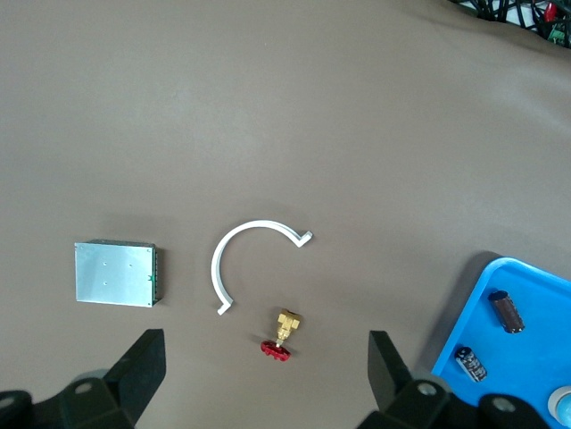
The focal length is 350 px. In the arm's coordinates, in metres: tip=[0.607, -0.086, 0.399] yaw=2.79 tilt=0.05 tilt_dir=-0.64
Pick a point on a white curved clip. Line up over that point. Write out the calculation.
White curved clip: at (298, 240)
Spot straight below the gripper: (295, 240)
Offset right in the picture ≈ 0.005 m
Offset up in the picture ≈ -0.001 m
Picture right, in the arm's axes = (cos(yaw), sin(yaw)) = (cos(2.79), sin(2.79)) = (-0.939, 0.344)
Picture up, in the arm's axes = (-sin(yaw), cos(yaw)) = (-0.344, -0.939)
Move = offset right × picture right + offset up × picture up = 0.005 × (-0.939, 0.344) + (-0.001) × (-0.344, -0.939) = (-0.004, 0.003) m
Goal = tip + move = (0.607, -0.086) + (-0.004, 0.003) = (0.603, -0.083) m
Length of the move = √((-0.004)² + 0.003²) = 0.005 m
Already lined up (within 0.02 m)? 0.005 < 0.02, so yes
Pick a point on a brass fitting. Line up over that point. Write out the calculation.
Brass fitting: at (288, 321)
Spot straight below the gripper: (295, 240)
Offset right in the picture ≈ -0.014 m
Offset up in the picture ≈ -0.131 m
Picture right, in the arm's axes = (cos(yaw), sin(yaw)) = (cos(2.79), sin(2.79)) = (-0.939, 0.344)
Picture up, in the arm's axes = (-sin(yaw), cos(yaw)) = (-0.344, -0.939)
Move = offset right × picture right + offset up × picture up = -0.014 × (-0.939, 0.344) + (-0.131) × (-0.344, -0.939) = (0.058, 0.118) m
Goal = tip + move = (0.607, -0.086) + (0.058, 0.118) = (0.665, 0.032) m
Length of the move = √(0.058² + 0.118²) = 0.131 m
Already lined up (within 0.02 m)? 0.131 ≥ 0.02, so no
